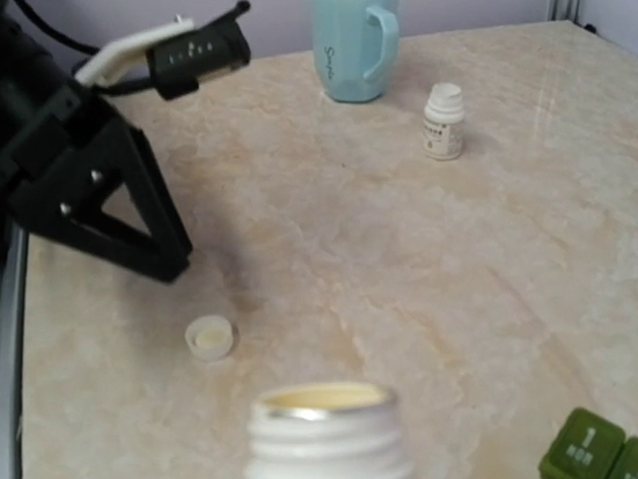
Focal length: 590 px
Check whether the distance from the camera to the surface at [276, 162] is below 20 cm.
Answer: Nope
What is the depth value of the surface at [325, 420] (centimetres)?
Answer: The depth is 7.5 cm.
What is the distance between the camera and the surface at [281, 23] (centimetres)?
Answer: 70.7 cm or so.
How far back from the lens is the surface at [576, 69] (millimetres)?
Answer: Somewhere near 640 mm.
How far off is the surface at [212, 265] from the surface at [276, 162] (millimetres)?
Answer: It's about 132 mm.
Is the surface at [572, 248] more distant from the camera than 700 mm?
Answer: Nope
